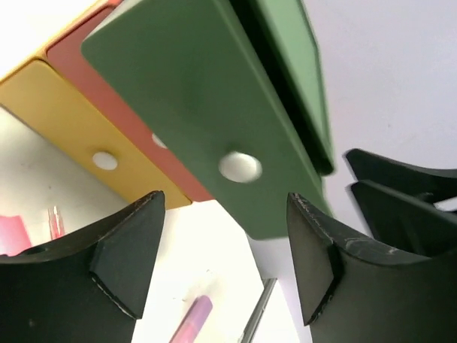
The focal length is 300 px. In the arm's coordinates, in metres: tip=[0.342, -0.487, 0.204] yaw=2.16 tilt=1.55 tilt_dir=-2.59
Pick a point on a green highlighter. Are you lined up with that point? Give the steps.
Green highlighter: at (213, 61)
Spot straight below the gripper: (14, 256)
Gap right in the image ≈ -0.052 m, ignoring height (the point only appears right of the landing spot because of the viewpoint)
Gap up in the image ≈ 0.032 m
Image right, in the arm's axes = (cos(yaw), sin(yaw)) = (cos(2.16), sin(2.16)) = (-0.556, 0.831)
Image up, in the arm's axes = (-sin(yaw), cos(yaw)) = (-0.831, -0.556)
Move = gap right × image right + gap up × image up = -0.052 × (-0.556, 0.831) + 0.032 × (-0.831, -0.556) = (0.002, -0.061) m
Goal = tip + move = (0.342, -0.487) + (0.002, -0.061) = (0.344, -0.548) m
Length of the move = √(0.002² + (-0.061)²) = 0.061 m
Lined up (within 0.02 m)? 0.061 ≥ 0.02, so no
